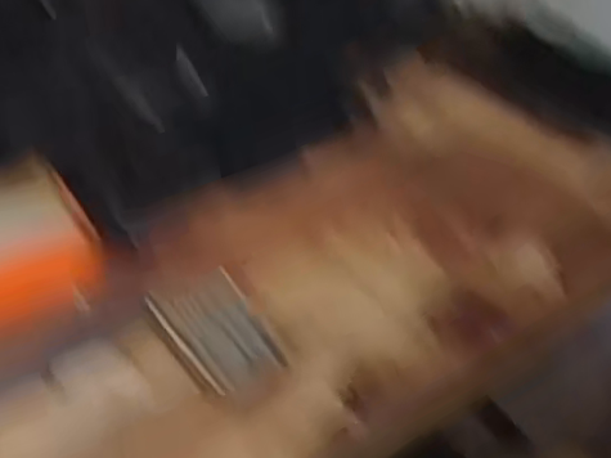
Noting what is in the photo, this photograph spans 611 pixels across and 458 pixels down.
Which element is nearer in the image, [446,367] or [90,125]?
[446,367]

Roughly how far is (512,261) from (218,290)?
0.224 metres

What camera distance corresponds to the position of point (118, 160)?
0.642 metres

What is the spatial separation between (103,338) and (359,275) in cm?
18.8

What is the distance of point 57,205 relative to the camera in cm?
60.4

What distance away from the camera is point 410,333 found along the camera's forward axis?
548 millimetres

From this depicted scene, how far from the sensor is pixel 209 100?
2.234ft

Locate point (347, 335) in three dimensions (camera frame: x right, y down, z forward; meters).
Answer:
(0.030, 0.074, 0.552)

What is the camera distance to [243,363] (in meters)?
0.524

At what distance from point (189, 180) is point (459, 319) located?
0.245 m

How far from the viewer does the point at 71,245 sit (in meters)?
0.589

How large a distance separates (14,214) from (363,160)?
0.282 metres

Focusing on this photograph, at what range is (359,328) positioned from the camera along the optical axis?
55.5cm

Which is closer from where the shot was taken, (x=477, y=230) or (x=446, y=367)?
(x=446, y=367)

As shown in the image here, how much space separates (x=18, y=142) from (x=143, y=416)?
25.2 cm

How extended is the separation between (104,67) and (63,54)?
34mm

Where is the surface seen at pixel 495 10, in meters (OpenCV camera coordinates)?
(0.203, -0.232, 0.842)

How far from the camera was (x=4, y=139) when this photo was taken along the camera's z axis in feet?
2.054

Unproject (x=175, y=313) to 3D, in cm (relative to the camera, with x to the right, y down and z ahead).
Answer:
(-8.8, 5.7, 54.4)

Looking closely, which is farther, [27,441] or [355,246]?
[355,246]

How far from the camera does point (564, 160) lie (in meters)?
0.679
